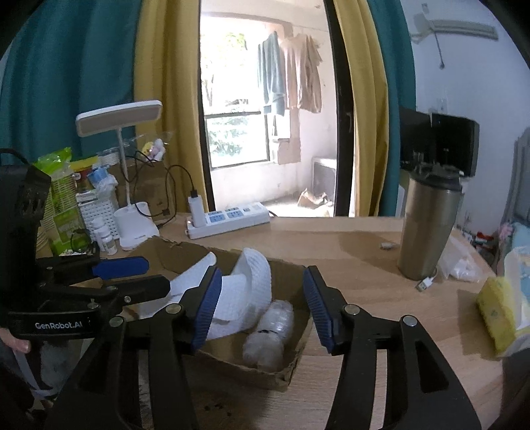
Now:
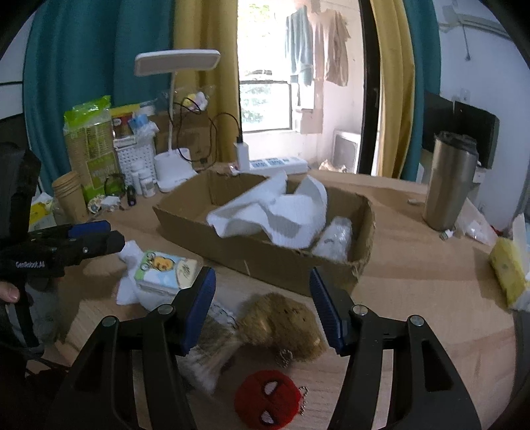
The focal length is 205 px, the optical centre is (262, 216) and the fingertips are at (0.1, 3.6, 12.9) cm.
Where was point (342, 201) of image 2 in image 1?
[286, 276]
